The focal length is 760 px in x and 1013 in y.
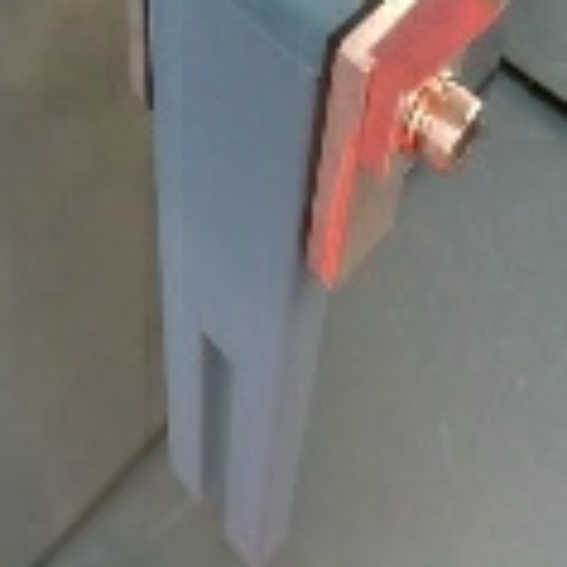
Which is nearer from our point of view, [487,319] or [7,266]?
[7,266]

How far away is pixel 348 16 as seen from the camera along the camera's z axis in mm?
120

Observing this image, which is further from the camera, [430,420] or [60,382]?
[430,420]

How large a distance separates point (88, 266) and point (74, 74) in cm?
6.2

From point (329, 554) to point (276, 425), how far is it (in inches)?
6.23

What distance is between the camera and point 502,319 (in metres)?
0.387

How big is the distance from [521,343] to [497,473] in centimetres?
5.7

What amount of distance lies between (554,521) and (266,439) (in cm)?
20.1

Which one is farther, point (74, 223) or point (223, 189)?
point (74, 223)

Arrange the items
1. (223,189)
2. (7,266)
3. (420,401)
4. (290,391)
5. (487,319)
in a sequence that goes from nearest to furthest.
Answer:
(223,189) → (290,391) → (7,266) → (420,401) → (487,319)

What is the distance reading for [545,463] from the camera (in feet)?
1.151

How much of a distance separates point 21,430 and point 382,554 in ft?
0.520

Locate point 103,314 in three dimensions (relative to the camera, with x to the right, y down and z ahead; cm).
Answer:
(-7.9, 1.0, 32.5)

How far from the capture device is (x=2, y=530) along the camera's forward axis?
0.301 meters

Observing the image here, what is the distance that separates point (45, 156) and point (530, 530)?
0.788 feet

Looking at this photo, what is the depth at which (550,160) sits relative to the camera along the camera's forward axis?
0.437m

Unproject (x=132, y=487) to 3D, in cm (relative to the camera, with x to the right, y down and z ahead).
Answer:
(-6.9, 7.0, 33.6)

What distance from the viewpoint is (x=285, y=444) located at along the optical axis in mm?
193

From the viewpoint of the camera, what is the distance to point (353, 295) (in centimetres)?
39.1

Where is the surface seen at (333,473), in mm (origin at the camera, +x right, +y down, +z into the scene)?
(22, 65, 345)

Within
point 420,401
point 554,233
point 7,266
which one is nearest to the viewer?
point 7,266

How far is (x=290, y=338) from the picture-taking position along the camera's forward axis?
16.6 centimetres

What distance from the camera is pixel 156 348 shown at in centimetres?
34.1
